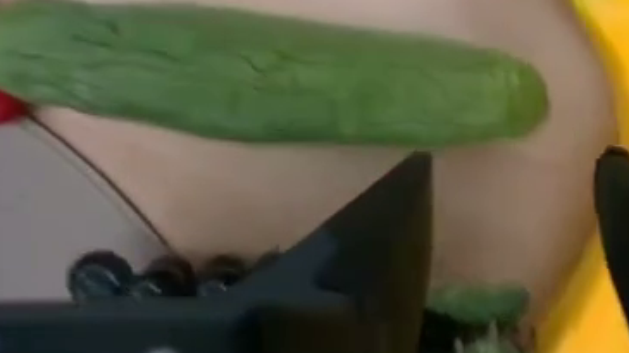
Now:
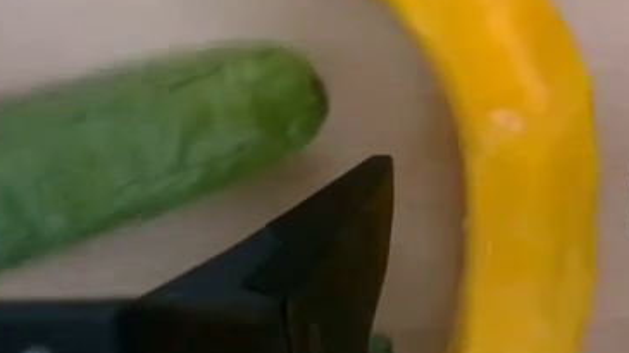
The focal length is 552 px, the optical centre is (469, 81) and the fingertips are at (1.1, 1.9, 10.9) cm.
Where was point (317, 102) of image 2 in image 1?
[541, 113]
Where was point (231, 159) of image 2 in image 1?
[480, 130]
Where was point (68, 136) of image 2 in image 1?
[383, 75]
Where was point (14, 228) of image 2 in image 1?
[322, 118]
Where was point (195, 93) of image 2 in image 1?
[474, 79]
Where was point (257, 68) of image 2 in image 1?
[518, 78]
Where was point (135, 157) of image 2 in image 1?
[420, 105]
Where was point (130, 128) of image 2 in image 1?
[424, 85]
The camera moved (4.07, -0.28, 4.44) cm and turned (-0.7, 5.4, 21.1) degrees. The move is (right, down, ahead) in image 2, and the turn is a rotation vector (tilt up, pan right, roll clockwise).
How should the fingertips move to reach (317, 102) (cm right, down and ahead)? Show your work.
Match in image 1: (541, 113)
Lens distortion: small
Without the rotation = (541, 113) rotated by (0.7, -5.4, -21.1) degrees = (495, 88)
Shift in x = 495 - 317 = 178 px
Pixels from centre = 495 - 469 = 26 px
Depth = (focal length * move right - pixels from centre * move ahead) / shift = (552 * 4.07 - 26 * 4.44) / 178 = (2246.64 - 115.44) / 178 = 2131.2 / 178 = 12.0 cm
Right of the camera = (x - centre x) * depth / focal length = (317 - 469) * 12.0 / 552 = -3.3 cm
Down from the camera = (y - centre y) * depth / focal length = (102 - 81) * 12.0 / 552 = 0.5 cm
Offset = (right, down, depth) - fingertips = (-3.3, 0.5, 12.0) - (1.1, 1.9, 10.9) = (-4.4, -1.4, 1.1) cm
If I closed now, would that point be between the fingertips? maybe
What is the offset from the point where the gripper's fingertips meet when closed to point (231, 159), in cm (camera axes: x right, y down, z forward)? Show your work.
Match in image 1: (480, 130)
Lens distortion: small
Without the rotation = (480, 130) rotated by (0.7, -5.4, -21.1) degrees = (445, 126)
Shift in x = 445 - 231 = 214 px
Pixels from centre = 445 - 469 = -24 px
Depth = (focal length * move right - pixels from centre * move ahead) / shift = (552 * 4.07 - (-24) * 4.44) / 214 = (2246.64 - (-106.56)) / 214 = 2353.2 / 214 = 11.0 cm
Right of the camera = (x - centre x) * depth / focal length = (231 - 469) * 11.0 / 552 = -4.7 cm
Down from the camera = (y - centre y) * depth / focal length = (159 - 81) * 11.0 / 552 = 1.6 cm
Offset = (right, down, depth) - fingertips = (-4.7, 1.6, 11.0) - (1.1, 1.9, 10.9) = (-5.8, -0.3, 0.1) cm
If I closed now, would that point be between the fingertips? no
